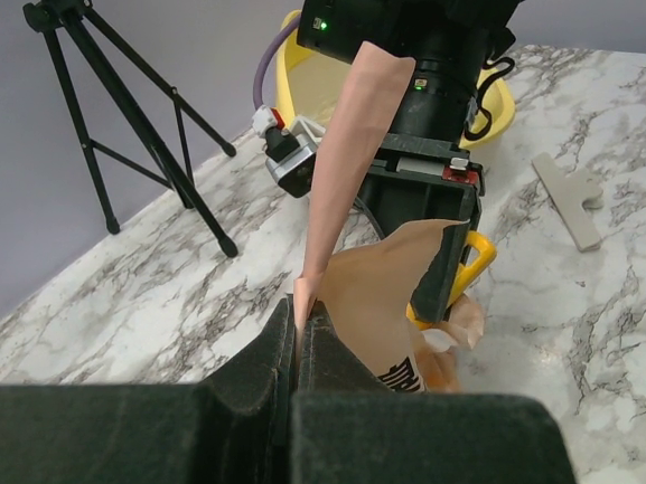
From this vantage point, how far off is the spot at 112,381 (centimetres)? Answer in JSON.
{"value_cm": 48.1}
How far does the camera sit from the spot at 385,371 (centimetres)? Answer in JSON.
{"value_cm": 17.7}
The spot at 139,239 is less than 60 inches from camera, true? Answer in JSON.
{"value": true}
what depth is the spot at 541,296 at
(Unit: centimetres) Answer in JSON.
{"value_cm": 40.5}
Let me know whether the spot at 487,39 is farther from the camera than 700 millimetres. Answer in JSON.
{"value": false}
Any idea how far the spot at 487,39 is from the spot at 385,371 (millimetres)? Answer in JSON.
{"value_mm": 228}
